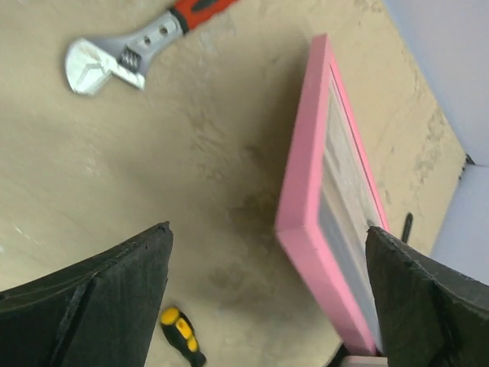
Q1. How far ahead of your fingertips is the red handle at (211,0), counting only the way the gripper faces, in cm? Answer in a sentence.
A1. To be level with the red handle at (211,0), the gripper must still advance 30.6cm.

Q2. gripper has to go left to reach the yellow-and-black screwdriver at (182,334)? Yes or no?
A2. yes

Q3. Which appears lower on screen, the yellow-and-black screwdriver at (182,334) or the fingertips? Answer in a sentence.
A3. In the image, the yellow-and-black screwdriver at (182,334) appears lower than the fingertips.

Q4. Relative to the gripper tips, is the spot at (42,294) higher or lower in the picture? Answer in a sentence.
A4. In the picture, the spot at (42,294) appears lower than the gripper tips.

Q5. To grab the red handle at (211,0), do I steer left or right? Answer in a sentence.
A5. In the photo, the red handle at (211,0) is found to the left of the gripper.

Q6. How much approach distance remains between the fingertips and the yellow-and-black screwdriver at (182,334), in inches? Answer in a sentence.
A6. Projected onto the approach axis, the distance from the fingertips to the yellow-and-black screwdriver at (182,334) comes to 1.9in.

